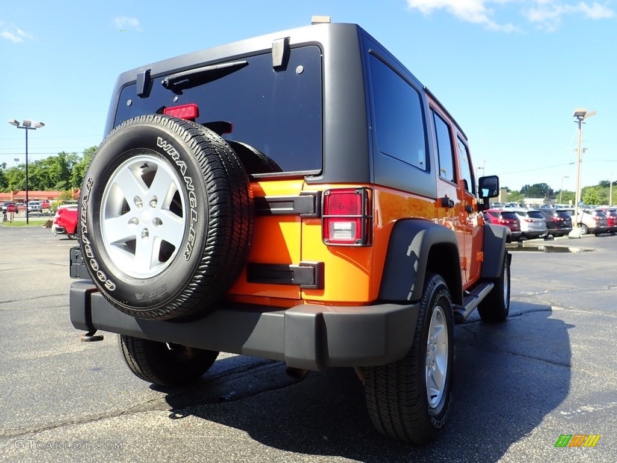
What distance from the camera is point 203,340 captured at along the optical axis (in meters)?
2.36

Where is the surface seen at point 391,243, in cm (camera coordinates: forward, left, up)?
(238, -41, -6)

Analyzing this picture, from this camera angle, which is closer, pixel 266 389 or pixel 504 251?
pixel 266 389

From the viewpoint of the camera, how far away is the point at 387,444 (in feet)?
8.45

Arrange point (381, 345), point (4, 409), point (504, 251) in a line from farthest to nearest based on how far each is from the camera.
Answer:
point (504, 251), point (4, 409), point (381, 345)

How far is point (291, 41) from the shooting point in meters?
2.48

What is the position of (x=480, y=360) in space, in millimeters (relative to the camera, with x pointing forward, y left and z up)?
(4121, -1471, -1105)

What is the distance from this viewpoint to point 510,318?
5.86m

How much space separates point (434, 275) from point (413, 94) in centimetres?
118

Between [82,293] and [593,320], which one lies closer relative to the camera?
[82,293]

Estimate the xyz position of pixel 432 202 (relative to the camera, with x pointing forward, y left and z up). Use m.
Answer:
(3.17, -0.82, 0.19)

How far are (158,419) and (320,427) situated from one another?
98 cm

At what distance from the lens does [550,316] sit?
19.4 feet

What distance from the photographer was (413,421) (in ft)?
7.76

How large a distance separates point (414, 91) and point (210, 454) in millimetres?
2449

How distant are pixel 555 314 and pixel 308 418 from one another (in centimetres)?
445

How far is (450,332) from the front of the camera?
2.87 m

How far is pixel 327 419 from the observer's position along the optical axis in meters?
2.89

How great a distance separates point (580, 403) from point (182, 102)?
3213 mm

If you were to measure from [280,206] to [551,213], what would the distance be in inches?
974

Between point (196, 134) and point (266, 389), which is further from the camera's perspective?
point (266, 389)

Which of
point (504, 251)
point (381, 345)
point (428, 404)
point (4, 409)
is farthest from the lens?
point (504, 251)

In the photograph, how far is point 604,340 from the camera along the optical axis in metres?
4.84
